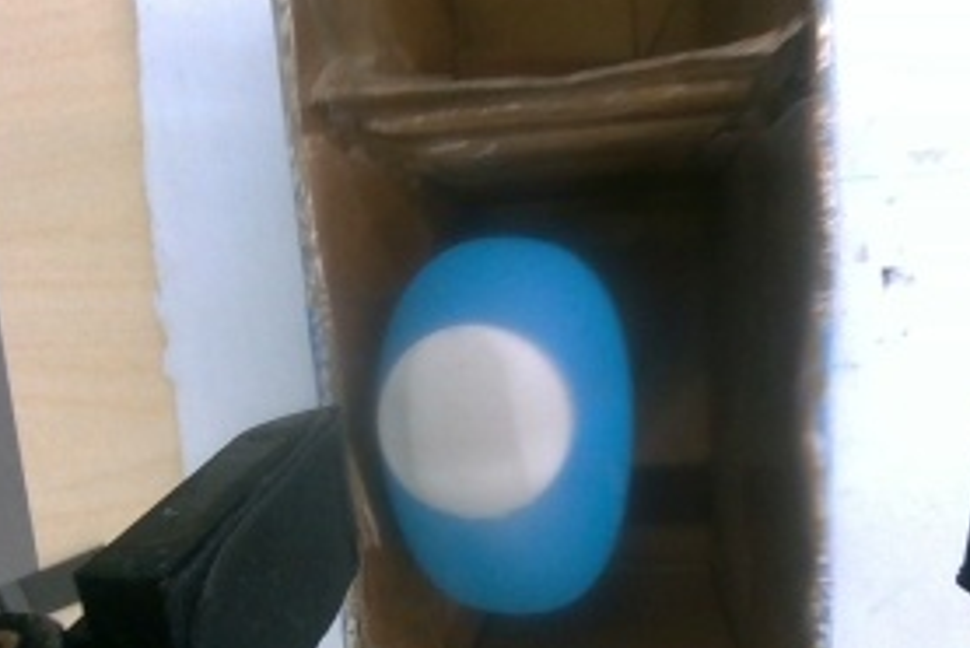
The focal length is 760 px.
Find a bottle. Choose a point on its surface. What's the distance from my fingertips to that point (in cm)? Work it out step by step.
Where the fingertips would meet: at (650, 443), depth ≈ 11.4 cm
Bottle: at (502, 432), depth ≈ 12.4 cm
Ahead = object depth - fingertip depth = 12.4 - 11.4 = 1.0 cm
Right of the fingertips ≈ -2.3 cm
Down from the fingertips ≈ -0.1 cm
Distance = √(ahead² + right² + down²) = √(1.0² + (-2.3)² + (-0.1)²) = 2.5 cm
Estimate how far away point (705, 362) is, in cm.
31.9
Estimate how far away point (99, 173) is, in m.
0.327
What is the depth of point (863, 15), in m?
0.304
